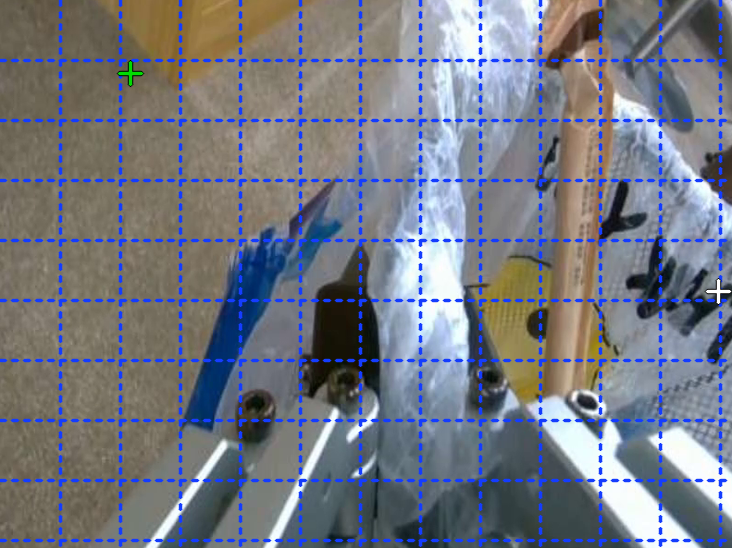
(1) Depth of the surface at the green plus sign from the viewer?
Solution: 55.7 centimetres from the camera.
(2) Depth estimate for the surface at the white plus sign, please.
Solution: I'd estimate 21.2 centimetres.
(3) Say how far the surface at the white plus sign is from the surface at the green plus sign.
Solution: Close to 60.4 centimetres.
